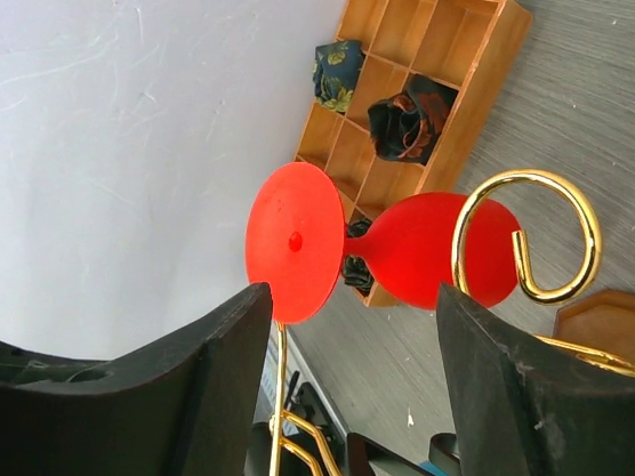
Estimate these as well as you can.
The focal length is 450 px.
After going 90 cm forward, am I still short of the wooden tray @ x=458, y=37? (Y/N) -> N
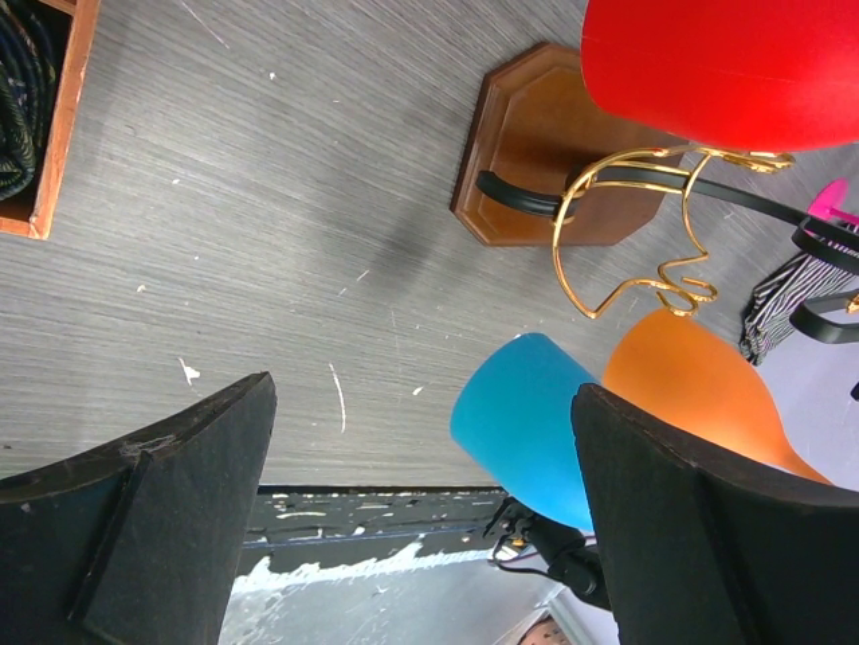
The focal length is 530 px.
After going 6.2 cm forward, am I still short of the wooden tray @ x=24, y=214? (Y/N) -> Y
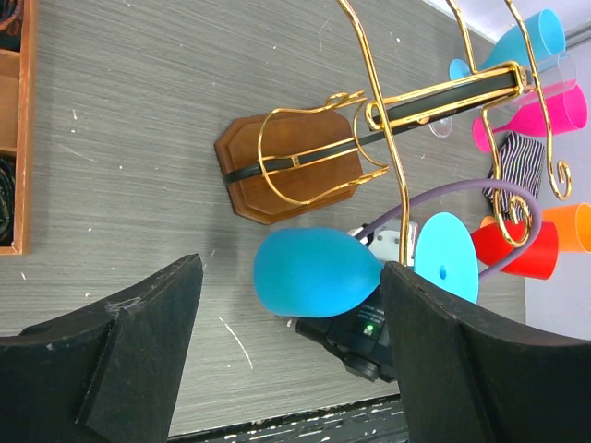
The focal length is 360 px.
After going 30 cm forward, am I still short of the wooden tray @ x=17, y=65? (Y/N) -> N
